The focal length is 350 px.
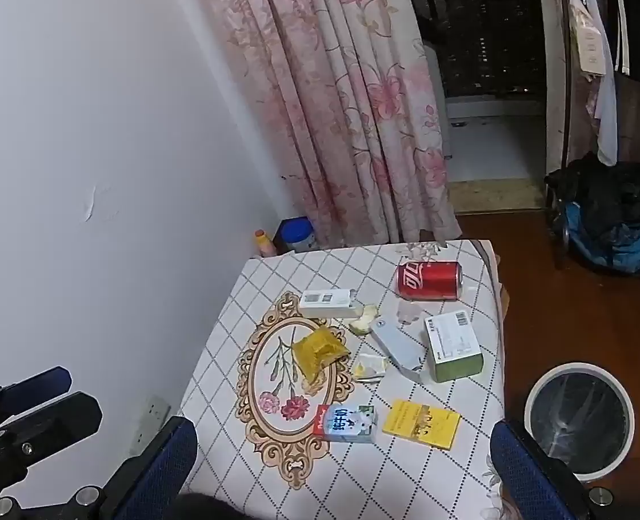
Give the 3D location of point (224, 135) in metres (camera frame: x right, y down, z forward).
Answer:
(-0.366, -0.490, 1.274)

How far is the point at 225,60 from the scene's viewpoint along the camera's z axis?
1.174 metres

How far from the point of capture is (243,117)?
133.7 cm

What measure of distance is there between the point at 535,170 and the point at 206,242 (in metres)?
1.590

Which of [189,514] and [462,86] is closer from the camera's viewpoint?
[189,514]

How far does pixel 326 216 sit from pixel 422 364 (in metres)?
0.883

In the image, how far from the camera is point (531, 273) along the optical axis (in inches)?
42.43

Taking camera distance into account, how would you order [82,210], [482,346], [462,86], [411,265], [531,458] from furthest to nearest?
1. [462,86]
2. [82,210]
3. [411,265]
4. [482,346]
5. [531,458]

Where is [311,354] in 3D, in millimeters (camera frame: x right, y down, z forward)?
(-14, 147, 540)

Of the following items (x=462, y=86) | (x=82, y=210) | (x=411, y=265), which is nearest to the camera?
(x=411, y=265)

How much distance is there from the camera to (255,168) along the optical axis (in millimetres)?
1473

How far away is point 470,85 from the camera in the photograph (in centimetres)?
221.5

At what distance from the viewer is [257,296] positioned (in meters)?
0.753

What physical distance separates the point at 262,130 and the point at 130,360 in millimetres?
1007

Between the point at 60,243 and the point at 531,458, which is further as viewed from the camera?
the point at 60,243

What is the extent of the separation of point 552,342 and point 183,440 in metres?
1.078

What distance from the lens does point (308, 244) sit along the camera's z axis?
138.6 centimetres

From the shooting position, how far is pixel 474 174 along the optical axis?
165.0 centimetres

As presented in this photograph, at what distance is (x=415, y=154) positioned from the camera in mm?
1170

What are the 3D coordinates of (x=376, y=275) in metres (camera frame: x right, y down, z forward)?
(0.109, 0.030, 0.683)

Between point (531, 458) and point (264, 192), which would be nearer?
point (531, 458)

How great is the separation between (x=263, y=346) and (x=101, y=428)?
47.9 centimetres

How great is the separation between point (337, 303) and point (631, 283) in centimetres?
109.7
